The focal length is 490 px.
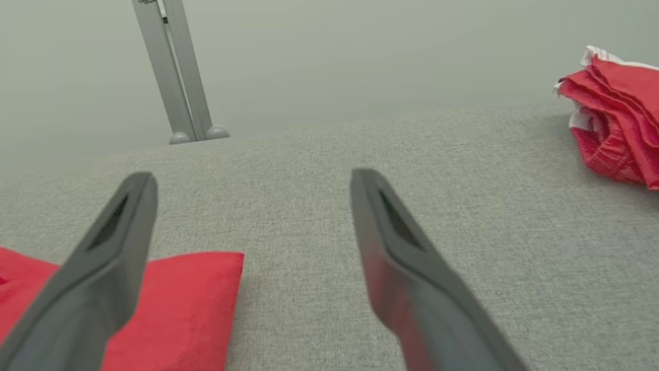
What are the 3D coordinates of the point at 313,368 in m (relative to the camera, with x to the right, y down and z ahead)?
(-0.009, 0.088, 0.245)

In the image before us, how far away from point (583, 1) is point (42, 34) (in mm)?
827

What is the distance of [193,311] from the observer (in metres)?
0.24

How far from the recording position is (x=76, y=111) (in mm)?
784

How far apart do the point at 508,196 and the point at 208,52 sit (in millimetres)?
554

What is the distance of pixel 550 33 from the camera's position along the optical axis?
0.77 metres

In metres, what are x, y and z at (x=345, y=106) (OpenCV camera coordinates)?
(0.024, -0.130, 0.813)

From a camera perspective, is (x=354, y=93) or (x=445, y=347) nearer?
(x=445, y=347)

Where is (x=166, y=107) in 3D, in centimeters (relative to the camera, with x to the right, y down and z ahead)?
(-27.6, -13.3, 79.4)

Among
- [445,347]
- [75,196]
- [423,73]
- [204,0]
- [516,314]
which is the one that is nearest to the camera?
[445,347]

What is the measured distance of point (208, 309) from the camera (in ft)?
0.80

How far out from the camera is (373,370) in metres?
0.24

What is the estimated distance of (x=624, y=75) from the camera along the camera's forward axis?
0.39 metres

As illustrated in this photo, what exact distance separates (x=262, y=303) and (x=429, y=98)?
60.3cm

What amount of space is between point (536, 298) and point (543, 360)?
0.04 meters

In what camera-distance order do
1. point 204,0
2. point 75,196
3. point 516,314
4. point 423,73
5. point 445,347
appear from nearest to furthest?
point 445,347
point 516,314
point 75,196
point 204,0
point 423,73

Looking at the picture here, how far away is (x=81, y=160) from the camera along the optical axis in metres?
0.48

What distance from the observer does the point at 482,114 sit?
18.34 inches

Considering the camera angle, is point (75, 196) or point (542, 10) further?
point (542, 10)

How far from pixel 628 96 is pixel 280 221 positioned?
24.3 cm

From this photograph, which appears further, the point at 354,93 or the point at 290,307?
the point at 354,93

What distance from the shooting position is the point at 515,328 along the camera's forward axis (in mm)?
259

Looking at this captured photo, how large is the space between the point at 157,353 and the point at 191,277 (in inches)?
1.99
